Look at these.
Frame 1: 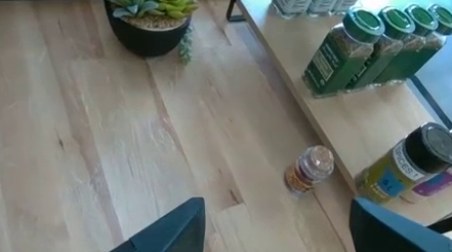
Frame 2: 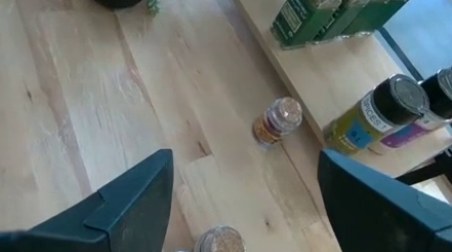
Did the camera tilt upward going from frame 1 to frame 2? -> no
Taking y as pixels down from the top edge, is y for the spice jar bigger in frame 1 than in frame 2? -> yes
